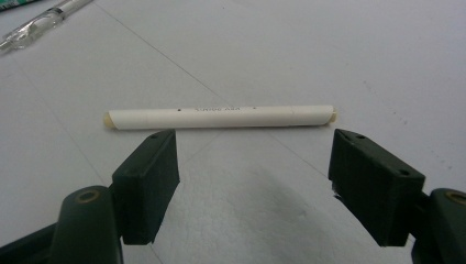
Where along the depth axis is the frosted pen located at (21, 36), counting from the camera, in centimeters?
21.4 centimeters

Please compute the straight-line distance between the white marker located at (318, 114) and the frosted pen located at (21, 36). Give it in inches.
10.4 inches

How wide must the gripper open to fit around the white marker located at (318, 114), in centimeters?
1.3 centimeters

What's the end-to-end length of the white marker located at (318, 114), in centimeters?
14.9 centimeters

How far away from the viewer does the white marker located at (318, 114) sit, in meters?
0.151 meters

